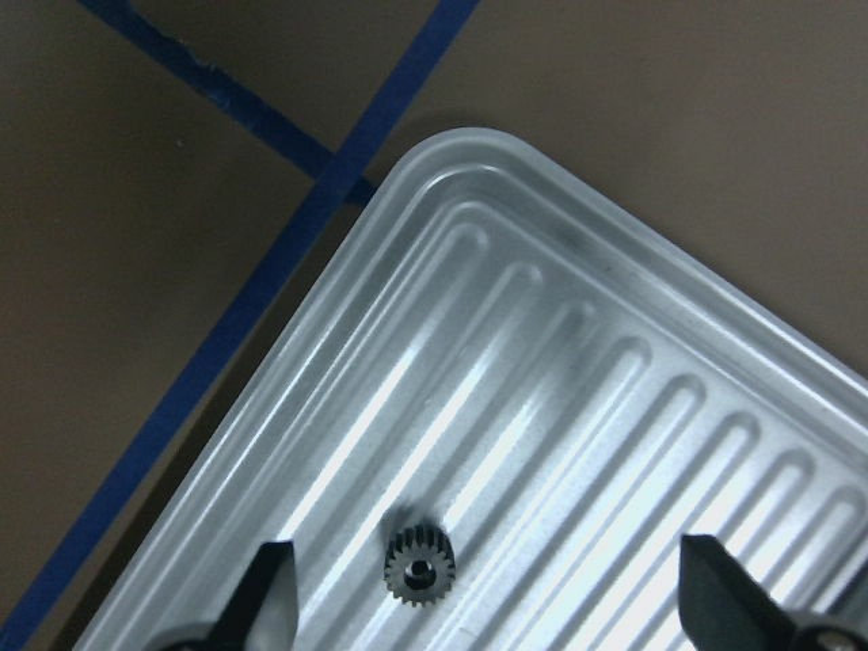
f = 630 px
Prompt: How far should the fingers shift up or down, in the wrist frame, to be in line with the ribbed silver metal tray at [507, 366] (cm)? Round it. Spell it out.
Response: Up four centimetres

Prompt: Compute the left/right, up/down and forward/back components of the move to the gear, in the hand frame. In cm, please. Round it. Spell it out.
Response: Left two centimetres, then down one centimetre, then forward two centimetres

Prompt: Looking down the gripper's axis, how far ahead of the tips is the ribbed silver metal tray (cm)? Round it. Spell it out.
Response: Three centimetres

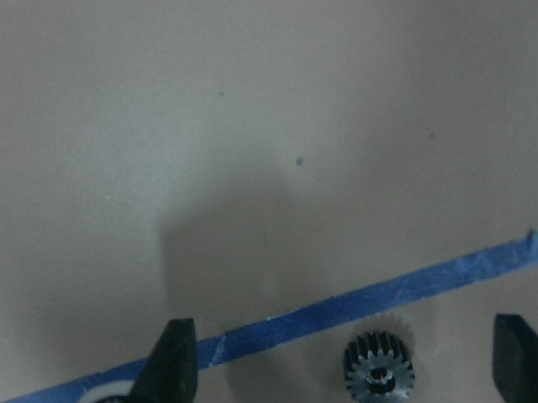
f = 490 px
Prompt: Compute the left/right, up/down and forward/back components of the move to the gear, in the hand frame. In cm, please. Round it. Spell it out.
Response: Right one centimetre, then down one centimetre, then back one centimetre

